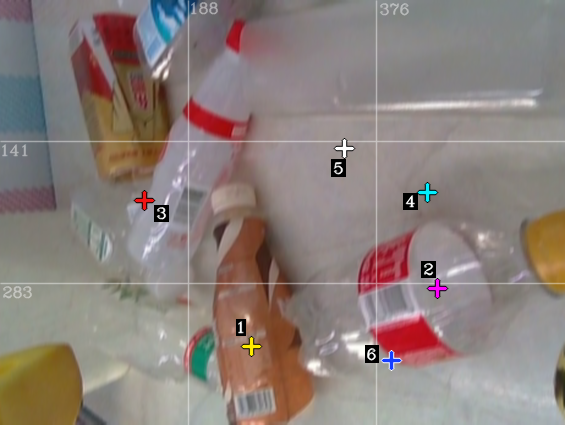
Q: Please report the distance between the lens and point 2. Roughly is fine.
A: around 19 centimeters
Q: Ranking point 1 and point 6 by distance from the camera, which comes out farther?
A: point 1
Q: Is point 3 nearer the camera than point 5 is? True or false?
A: false
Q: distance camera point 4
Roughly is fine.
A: around 26 centimeters
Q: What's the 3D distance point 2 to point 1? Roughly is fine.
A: around 15 centimeters
